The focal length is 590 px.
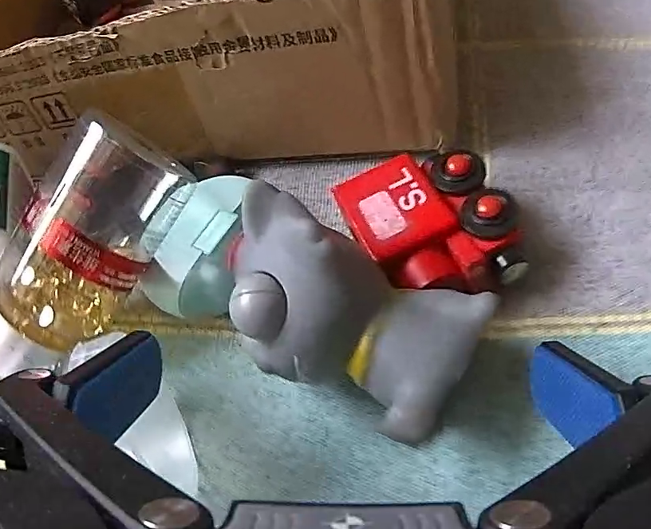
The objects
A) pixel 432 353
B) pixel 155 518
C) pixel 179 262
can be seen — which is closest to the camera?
pixel 155 518

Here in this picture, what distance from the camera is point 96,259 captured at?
0.18 m

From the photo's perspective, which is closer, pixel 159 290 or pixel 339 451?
pixel 339 451

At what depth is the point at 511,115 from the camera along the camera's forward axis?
9.40 inches

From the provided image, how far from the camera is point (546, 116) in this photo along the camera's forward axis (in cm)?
23.5

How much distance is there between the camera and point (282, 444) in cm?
17.9

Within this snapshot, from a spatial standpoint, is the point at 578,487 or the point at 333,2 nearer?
the point at 578,487

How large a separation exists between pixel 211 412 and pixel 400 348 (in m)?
0.07

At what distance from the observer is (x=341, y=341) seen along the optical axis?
15.0cm

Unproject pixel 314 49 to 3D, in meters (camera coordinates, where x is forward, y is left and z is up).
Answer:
(0.193, 0.004, 0.073)

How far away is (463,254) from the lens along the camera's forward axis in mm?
175

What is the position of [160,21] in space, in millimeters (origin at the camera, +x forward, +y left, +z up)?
(189, 58, 83)

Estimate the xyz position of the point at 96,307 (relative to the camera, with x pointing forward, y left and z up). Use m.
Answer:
(0.185, 0.075, -0.015)

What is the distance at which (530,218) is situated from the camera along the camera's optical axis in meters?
0.21

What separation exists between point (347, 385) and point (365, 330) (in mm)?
40

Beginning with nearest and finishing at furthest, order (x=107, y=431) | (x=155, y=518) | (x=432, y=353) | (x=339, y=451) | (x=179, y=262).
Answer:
(x=155, y=518) < (x=107, y=431) < (x=432, y=353) < (x=339, y=451) < (x=179, y=262)

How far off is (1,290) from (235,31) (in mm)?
120

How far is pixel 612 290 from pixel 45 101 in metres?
0.23

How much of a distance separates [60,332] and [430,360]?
11.4cm

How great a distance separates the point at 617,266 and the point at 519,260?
0.138 ft

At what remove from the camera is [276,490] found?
171 millimetres

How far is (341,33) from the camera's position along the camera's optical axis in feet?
0.61

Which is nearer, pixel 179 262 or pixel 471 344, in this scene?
pixel 471 344
